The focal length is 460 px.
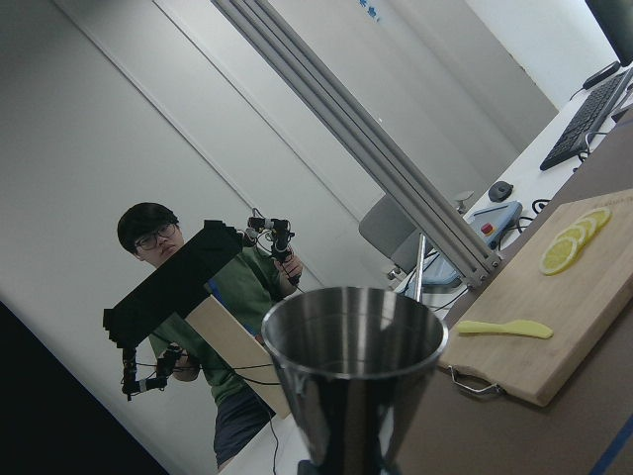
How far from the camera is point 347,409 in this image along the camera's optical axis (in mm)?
153

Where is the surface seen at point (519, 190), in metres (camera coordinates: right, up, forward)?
(0.584, 0.143, 1.324)

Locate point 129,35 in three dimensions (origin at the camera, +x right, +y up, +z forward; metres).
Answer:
(-1.058, 1.154, 2.584)

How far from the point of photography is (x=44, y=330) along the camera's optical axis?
91.66 inches

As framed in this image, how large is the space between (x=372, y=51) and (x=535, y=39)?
94.9cm

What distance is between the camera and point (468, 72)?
2558mm

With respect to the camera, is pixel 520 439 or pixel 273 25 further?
pixel 273 25

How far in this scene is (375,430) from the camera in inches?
6.11

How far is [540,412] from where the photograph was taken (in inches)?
17.33

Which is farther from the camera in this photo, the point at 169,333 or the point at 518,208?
the point at 169,333

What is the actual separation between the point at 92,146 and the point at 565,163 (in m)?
2.277

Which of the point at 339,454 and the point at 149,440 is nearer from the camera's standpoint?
the point at 339,454

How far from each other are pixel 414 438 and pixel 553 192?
81.6cm

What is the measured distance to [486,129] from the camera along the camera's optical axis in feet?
8.944

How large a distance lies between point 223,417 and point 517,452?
129.8 centimetres

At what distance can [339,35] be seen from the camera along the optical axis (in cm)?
284.1

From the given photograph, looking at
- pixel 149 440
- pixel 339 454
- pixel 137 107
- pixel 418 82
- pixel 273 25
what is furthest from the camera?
pixel 418 82

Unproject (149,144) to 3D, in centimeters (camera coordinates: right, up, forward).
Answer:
(-92.4, 52.6, 254.2)

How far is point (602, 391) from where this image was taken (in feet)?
1.325

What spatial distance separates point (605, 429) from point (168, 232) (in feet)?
4.747

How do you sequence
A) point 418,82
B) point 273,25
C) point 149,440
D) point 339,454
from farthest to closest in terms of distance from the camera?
point 418,82
point 149,440
point 273,25
point 339,454

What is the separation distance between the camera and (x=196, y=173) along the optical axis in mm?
2580

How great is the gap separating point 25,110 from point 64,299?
1.029 m
